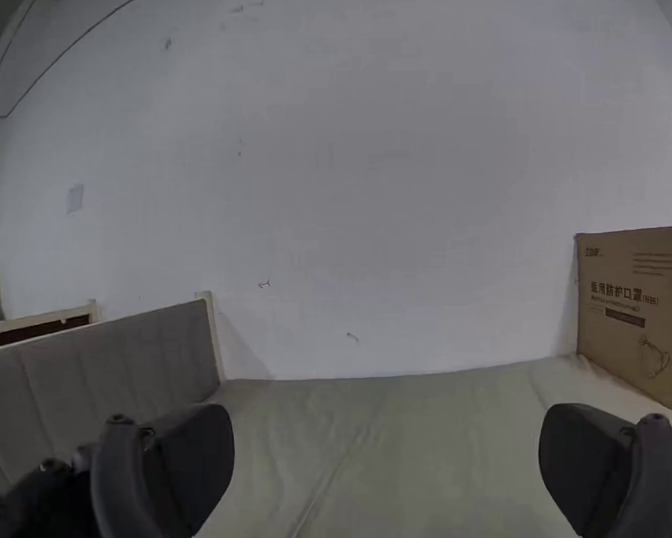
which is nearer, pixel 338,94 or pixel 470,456 pixel 470,456
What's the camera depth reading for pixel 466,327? 100.4 centimetres
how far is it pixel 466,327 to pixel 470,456 56.6 centimetres
